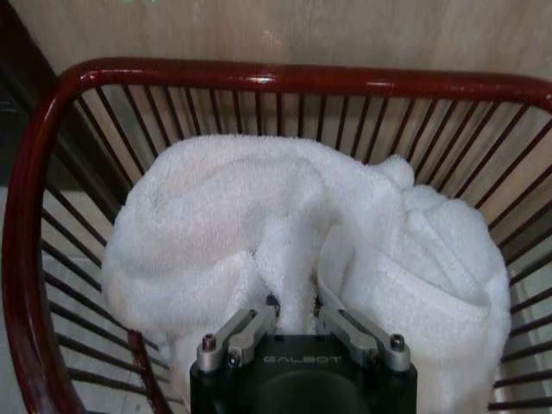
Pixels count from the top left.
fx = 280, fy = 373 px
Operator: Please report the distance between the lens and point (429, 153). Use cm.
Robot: Maybe 25.0 cm.
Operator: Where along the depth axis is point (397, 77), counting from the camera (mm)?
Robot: Roughly 214 mm.
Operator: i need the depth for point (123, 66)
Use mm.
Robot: It's about 218 mm away.
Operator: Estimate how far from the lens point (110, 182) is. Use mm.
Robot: 311 mm from the camera.
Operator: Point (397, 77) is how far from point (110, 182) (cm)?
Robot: Straight line: 29.7 cm.
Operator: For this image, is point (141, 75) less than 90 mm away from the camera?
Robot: No
